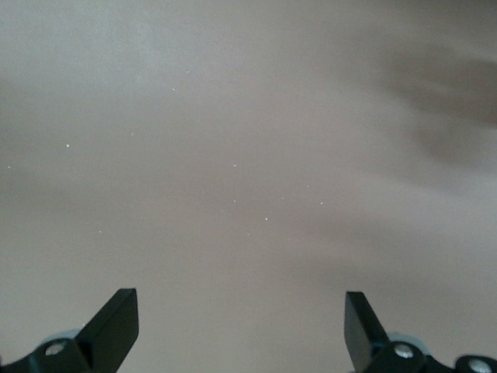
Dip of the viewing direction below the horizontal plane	79°
